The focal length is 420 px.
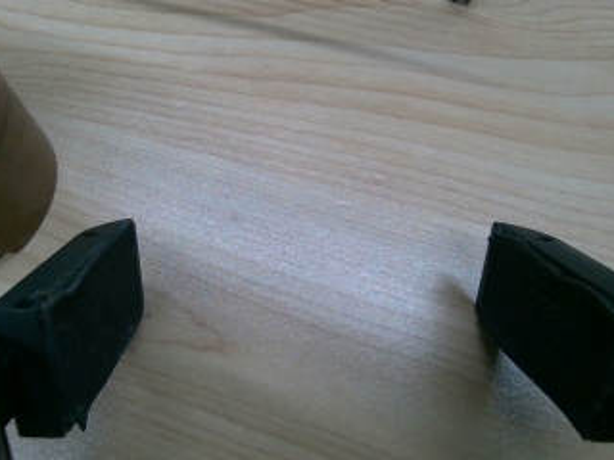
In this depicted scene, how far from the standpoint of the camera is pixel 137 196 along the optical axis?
0.363 ft

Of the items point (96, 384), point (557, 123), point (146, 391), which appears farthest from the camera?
point (557, 123)

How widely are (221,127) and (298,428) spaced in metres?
0.08

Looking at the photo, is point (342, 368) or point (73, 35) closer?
point (342, 368)

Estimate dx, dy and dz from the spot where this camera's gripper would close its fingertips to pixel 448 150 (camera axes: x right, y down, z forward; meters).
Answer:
(0.041, -0.030, 0.012)

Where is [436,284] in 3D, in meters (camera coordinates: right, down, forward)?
(0.032, 0.014, 0.106)

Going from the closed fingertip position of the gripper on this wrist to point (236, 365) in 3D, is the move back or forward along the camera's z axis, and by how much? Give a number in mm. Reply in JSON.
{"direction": "back", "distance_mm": 20}

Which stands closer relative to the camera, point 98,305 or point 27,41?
point 98,305

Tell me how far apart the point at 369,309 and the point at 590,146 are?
3.39 inches

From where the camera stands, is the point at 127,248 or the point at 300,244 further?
the point at 300,244

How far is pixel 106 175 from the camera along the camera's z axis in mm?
113

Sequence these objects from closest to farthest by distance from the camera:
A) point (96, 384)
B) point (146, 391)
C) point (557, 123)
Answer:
point (96, 384), point (146, 391), point (557, 123)

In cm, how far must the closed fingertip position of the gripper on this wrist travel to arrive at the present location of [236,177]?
2.9

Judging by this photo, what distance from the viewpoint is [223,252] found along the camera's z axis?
10.5cm

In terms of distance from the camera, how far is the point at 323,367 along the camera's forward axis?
0.310 feet

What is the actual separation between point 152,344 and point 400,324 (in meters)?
0.06

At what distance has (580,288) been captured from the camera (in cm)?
6.7

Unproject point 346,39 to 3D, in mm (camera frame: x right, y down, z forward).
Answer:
(13, -66, 144)

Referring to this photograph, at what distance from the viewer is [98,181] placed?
112mm

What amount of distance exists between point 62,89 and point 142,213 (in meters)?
0.06

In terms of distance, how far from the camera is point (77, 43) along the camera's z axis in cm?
13.6

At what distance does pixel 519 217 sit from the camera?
0.12 meters

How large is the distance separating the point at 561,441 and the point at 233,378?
71mm

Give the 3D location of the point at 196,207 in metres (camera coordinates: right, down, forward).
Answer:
(-0.030, -0.006, 0.110)

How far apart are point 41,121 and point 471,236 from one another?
0.13 meters

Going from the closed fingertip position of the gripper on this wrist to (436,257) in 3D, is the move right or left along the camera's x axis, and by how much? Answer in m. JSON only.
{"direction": "right", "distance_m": 0.033}

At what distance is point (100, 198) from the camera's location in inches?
4.32
